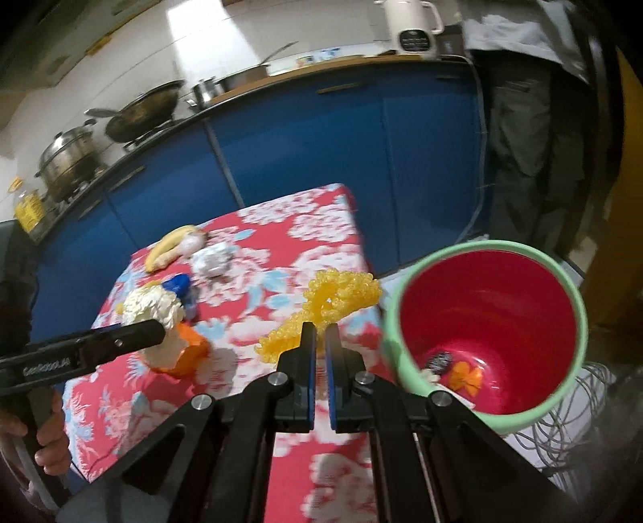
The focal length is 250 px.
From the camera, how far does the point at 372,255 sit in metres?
0.89

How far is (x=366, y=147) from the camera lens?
641 mm

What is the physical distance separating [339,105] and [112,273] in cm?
91.8

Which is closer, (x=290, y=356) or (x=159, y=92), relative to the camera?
(x=290, y=356)

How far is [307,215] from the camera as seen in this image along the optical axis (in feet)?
1.36

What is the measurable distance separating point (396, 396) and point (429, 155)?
2.665 feet

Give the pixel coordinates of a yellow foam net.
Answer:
(338,298)

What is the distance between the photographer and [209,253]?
325 millimetres

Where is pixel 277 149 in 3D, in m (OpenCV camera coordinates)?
(-0.113, -0.311, 0.595)

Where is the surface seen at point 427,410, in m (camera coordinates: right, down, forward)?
(0.034, 0.046, 0.064)

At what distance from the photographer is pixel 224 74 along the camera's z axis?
76.4cm

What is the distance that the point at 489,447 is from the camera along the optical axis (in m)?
0.04

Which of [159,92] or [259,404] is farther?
[159,92]

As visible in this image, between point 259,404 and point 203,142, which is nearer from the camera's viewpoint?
point 259,404

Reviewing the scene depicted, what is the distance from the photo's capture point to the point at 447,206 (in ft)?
2.72

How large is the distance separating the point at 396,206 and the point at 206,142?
0.61 meters

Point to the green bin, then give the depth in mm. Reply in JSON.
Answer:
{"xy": [402, 354], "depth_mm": 201}

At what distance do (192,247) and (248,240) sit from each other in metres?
0.11

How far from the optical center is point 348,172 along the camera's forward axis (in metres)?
0.68
